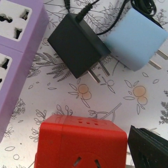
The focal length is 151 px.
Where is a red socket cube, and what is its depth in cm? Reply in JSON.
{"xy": [84, 143], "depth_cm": 9.6}
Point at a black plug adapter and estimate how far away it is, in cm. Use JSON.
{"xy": [77, 49], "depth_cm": 13.1}
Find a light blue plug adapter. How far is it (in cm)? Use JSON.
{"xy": [137, 38], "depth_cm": 13.0}
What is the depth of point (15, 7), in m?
0.140
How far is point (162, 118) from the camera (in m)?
0.149
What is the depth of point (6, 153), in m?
0.162
